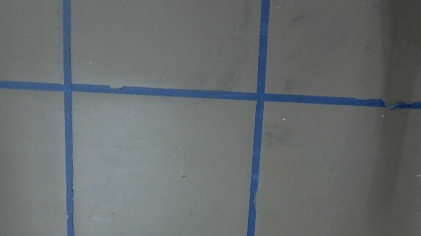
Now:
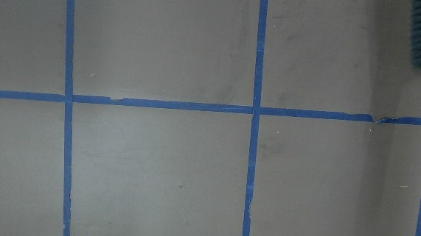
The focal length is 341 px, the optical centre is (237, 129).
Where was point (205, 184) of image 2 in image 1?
[208, 174]
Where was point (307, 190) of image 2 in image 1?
[315, 180]
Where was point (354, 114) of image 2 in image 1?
[365, 99]
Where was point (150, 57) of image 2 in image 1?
[149, 43]
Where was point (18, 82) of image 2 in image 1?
[17, 72]
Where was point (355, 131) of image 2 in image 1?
[366, 117]
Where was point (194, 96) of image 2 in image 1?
[195, 83]
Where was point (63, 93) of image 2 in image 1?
[62, 82]
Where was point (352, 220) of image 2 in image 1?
[363, 212]
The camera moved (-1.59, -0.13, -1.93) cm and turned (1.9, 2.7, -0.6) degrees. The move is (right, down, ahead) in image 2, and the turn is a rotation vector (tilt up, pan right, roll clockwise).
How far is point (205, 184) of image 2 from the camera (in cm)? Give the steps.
Same point in image 1: (208, 174)
Lens distortion: small
Without the rotation = (208, 174) rotated by (-1.9, -2.7, 0.6) degrees = (191, 185)
Parallax in x = 191 − 205 = -14 px
Pixels from centre = 191 − 237 = -46 px
Depth = (focal length × move right − pixels from centre × move ahead) ÷ parallax = (341 × (-1.59) − (-46) × (-1.93)) ÷ (-14) = (-542.19 − 88.78) ÷ (-14) = -630.97 ÷ (-14) = 45.1 cm
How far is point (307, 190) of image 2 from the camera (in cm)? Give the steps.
Same point in image 1: (315, 180)
Lens distortion: small
Without the rotation = (315, 180) rotated by (-1.9, -2.7, 0.6) degrees = (298, 192)
Parallax in x = 298 − 307 = -9 px, too small to triangulate
Estimated depth ≈ 46.1 cm
